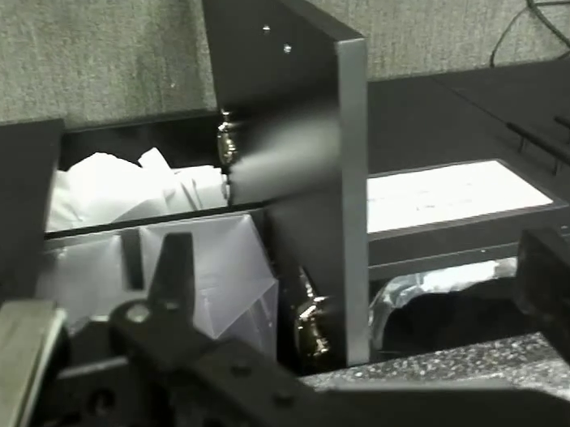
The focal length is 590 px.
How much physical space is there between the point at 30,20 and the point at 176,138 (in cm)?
36.1

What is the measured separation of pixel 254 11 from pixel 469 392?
22.94 inches

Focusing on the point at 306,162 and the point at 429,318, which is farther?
the point at 429,318

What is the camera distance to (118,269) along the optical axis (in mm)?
820

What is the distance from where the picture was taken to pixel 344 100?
1.331ft

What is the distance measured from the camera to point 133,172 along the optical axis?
1119mm

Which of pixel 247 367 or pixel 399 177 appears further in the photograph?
pixel 399 177

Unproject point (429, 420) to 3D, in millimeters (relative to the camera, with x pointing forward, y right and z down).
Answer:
(92, 22, 31)

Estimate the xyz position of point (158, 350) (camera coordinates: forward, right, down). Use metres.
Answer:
(0.104, -0.022, 0.024)

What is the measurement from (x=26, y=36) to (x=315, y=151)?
34.23 inches

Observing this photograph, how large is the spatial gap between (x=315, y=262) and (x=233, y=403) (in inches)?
19.95

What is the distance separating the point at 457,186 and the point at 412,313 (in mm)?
193

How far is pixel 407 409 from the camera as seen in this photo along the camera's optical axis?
0.311 ft

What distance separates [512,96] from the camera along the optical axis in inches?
42.08

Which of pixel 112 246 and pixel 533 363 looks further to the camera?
pixel 112 246

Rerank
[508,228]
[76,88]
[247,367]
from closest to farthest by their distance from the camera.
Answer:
1. [247,367]
2. [508,228]
3. [76,88]

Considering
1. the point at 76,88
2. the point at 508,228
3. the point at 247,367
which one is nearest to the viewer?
the point at 247,367

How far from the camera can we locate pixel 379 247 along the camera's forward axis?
2.193ft

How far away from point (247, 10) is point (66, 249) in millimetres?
400

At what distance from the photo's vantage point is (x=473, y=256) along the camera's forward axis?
663mm

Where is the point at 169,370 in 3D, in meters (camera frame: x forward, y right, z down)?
(0.097, -0.019, 0.026)

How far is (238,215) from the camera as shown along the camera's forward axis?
83.1 centimetres

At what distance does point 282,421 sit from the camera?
82mm
